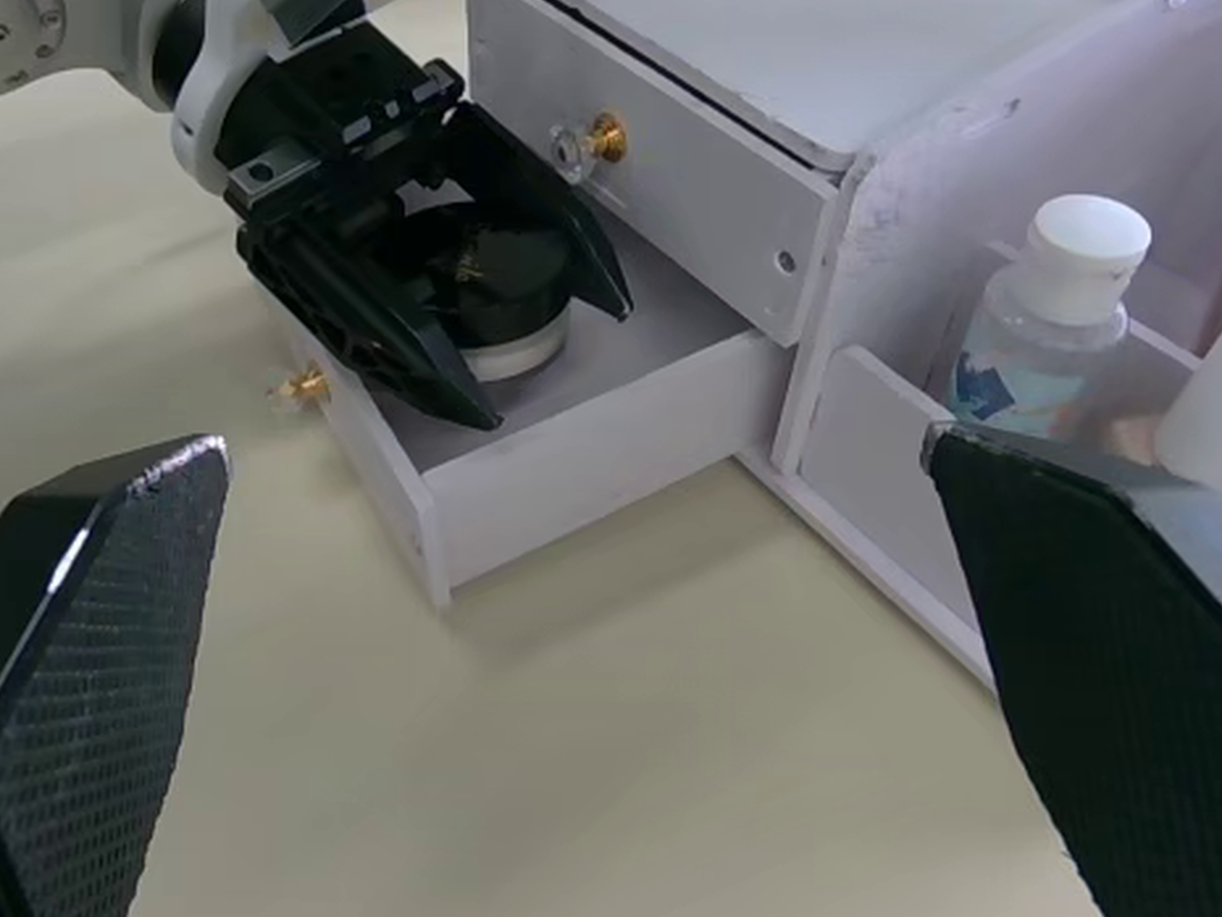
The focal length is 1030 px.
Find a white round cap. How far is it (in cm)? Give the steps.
Location: (1089, 240)
Edges: (1048, 318), (1107, 200)
Size in the image = √((1107 − 1048)² + (318 − 200)²) = 132 px
Actual size ≈ 2.8 cm
Depth = focal length × actual size ÷ size in the image = 1030 × 2.8 ÷ 132 = 21.8 cm
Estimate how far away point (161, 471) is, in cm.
8.0
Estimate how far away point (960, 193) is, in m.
0.26
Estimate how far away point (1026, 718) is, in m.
0.09
